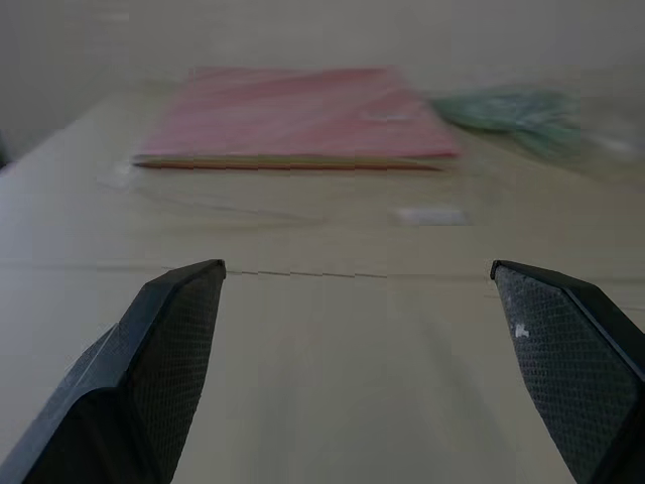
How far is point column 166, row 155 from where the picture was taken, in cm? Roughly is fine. 38 cm
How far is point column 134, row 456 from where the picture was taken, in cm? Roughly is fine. 6 cm
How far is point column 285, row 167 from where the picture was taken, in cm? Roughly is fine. 38 cm
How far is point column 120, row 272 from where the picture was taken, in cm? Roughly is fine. 25 cm
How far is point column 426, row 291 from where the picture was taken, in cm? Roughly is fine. 24 cm
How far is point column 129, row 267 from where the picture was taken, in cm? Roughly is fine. 25 cm
